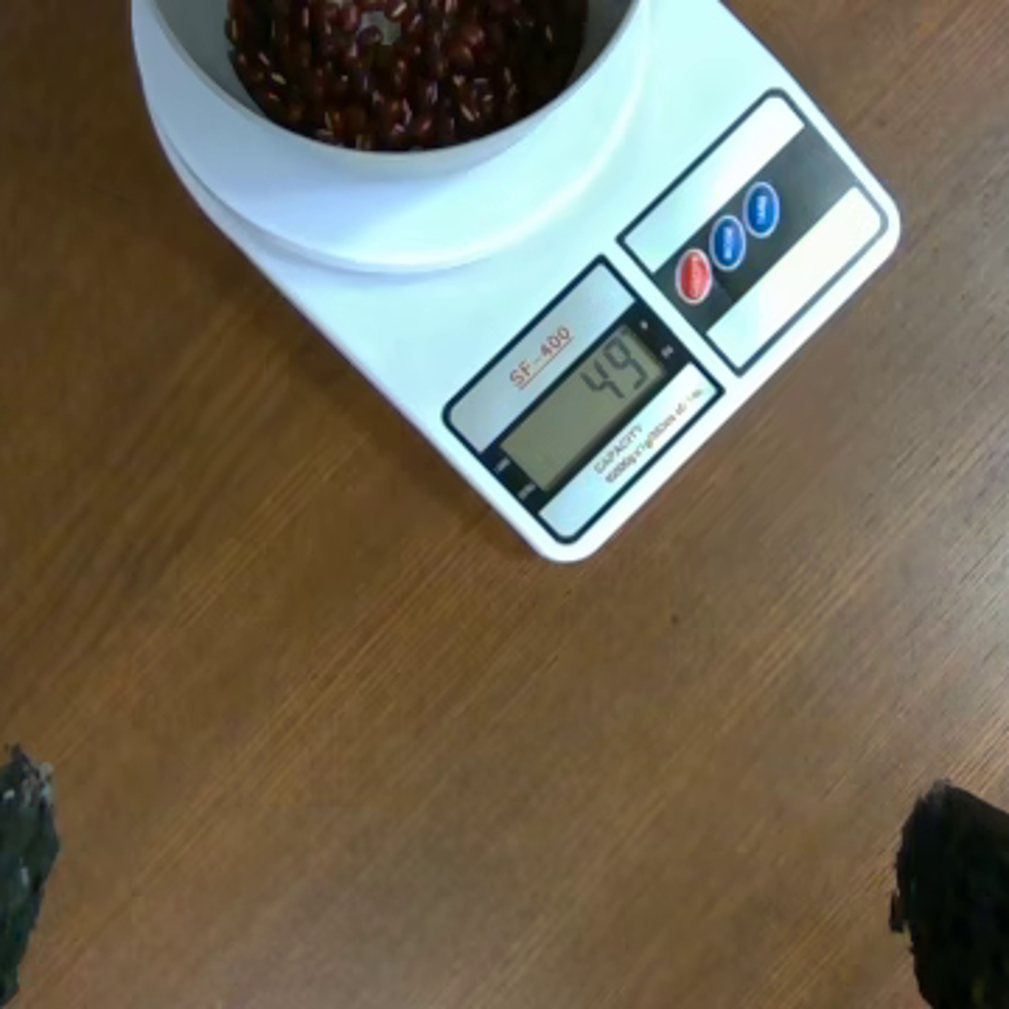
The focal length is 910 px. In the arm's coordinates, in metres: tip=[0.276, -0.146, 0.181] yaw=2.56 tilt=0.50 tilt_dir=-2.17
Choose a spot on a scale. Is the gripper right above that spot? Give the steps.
Scale: at (567, 292)
Going straight down, the gripper lands at: (481, 637)
Gap right in the picture: about 0.024 m
Gap up in the picture: about 0.104 m
Picture right, in the arm's axes = (cos(yaw), sin(yaw)) = (cos(2.56), sin(2.56)) = (-0.836, 0.549)
Picture up, in the arm's axes = (-sin(yaw), cos(yaw)) = (-0.549, -0.836)
Move = gap right * picture right + gap up * picture up = 0.024 * (-0.836, 0.549) + 0.104 * (-0.549, -0.836) = (-0.077, -0.074) m
Goal = tip + move = (0.276, -0.146) + (-0.077, -0.074) = (0.199, -0.220) m
Distance to move = sqrt((-0.077)^2 + (-0.074)^2) = 0.107 m
Lined up (within 0.02 m)? 0.107 >= 0.02, so no
